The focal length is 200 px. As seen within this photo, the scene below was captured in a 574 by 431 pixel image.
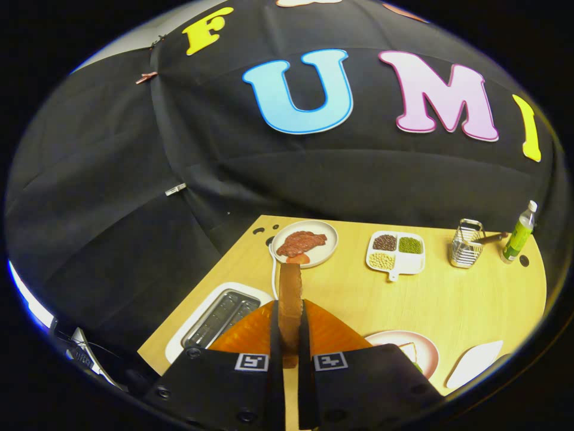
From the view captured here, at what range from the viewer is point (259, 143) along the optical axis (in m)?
0.662

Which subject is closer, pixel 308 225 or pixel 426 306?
pixel 426 306

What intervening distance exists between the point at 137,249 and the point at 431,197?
1.131 m

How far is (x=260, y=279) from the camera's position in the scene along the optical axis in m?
0.519

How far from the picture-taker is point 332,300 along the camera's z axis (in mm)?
401

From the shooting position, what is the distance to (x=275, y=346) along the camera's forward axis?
7.6 cm

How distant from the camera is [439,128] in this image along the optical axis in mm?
368

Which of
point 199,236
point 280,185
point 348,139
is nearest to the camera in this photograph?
point 348,139

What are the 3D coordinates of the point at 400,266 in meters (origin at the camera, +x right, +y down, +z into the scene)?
(0.283, 0.142, 0.414)

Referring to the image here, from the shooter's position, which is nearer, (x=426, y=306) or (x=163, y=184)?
(x=426, y=306)

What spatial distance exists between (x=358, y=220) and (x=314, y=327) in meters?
0.642

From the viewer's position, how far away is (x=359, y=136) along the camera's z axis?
0.503 meters

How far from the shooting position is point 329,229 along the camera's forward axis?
0.627 metres

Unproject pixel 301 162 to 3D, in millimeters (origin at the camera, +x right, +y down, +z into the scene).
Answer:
(47, -207, 646)

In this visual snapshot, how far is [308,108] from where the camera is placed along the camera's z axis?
50.8 cm

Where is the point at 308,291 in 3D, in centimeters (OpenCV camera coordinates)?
(5.1, 21.1, 44.3)

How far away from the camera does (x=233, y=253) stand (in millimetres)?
673

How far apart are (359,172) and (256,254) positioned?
452 millimetres

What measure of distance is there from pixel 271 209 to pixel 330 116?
0.502m

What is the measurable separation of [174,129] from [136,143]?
19.8 cm

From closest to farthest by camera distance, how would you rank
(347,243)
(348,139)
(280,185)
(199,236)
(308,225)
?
(348,139) → (347,243) → (308,225) → (280,185) → (199,236)

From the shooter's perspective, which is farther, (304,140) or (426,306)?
(304,140)

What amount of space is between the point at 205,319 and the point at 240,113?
70.5 centimetres
